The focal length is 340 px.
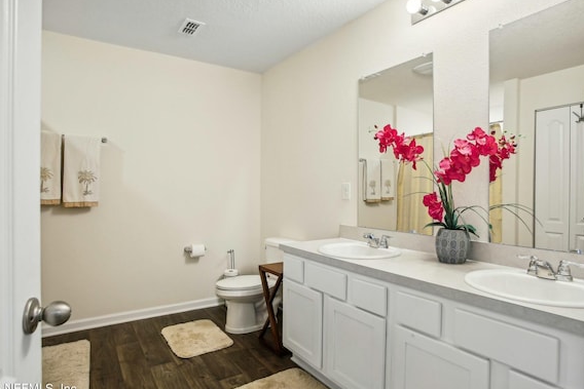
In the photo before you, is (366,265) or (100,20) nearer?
(366,265)

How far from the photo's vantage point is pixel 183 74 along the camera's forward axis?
3.26 m

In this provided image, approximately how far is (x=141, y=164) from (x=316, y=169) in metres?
1.60

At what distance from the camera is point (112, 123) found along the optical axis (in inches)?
116

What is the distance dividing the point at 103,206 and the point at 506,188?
2.98 metres

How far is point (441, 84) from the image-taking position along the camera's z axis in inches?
76.1

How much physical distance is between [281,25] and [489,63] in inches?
60.5

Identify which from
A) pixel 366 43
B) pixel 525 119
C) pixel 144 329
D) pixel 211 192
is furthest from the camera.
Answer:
pixel 211 192

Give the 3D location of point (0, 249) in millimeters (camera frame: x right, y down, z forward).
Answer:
(-478, 91, 557)

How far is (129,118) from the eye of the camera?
302 cm

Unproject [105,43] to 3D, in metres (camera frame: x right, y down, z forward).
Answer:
(-1.61, -1.30, 2.90)

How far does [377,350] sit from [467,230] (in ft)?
2.47

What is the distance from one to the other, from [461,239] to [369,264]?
46cm

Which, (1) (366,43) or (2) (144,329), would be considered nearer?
(1) (366,43)

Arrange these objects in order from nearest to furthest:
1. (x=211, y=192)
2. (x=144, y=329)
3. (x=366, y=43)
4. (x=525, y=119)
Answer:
1. (x=525, y=119)
2. (x=366, y=43)
3. (x=144, y=329)
4. (x=211, y=192)

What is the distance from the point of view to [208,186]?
3431 mm

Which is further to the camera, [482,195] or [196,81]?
[196,81]

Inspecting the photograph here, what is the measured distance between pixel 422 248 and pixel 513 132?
0.79 metres

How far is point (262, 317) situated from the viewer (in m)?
2.93

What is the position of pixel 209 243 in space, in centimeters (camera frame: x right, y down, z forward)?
(-84, 50, 343)

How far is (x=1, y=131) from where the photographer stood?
21.7 inches

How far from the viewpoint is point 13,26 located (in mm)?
589

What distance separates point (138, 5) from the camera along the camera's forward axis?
2314 millimetres
